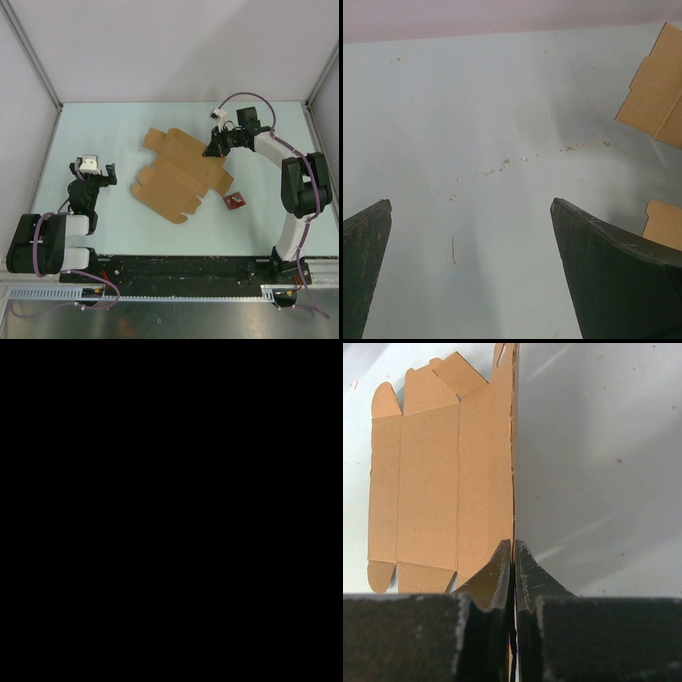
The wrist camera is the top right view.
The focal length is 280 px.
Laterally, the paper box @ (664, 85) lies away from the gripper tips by 16.8 cm to the right.
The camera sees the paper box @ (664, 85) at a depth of 23.5 cm.
